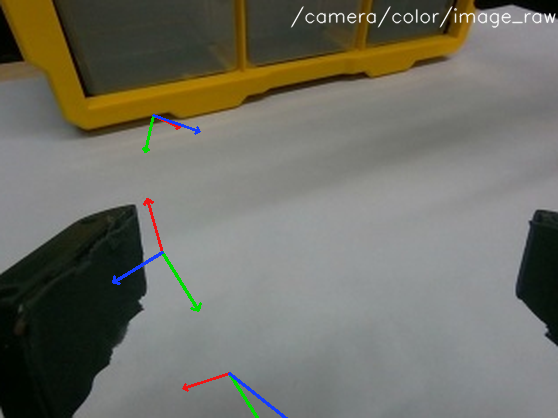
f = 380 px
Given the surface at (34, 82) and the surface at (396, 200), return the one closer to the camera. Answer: surface at (396, 200)
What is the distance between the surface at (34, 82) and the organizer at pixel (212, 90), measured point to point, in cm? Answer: 16.9
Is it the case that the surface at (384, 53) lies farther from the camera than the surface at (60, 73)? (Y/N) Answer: Y
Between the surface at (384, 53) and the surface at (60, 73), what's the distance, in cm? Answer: 27.2
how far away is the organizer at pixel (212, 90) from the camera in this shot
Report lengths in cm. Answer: 30.2
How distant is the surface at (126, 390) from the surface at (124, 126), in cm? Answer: 20.3
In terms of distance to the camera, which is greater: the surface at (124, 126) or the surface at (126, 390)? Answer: surface at (124, 126)
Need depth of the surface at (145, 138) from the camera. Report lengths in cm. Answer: 28.4
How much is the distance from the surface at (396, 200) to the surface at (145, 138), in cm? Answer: 18.3
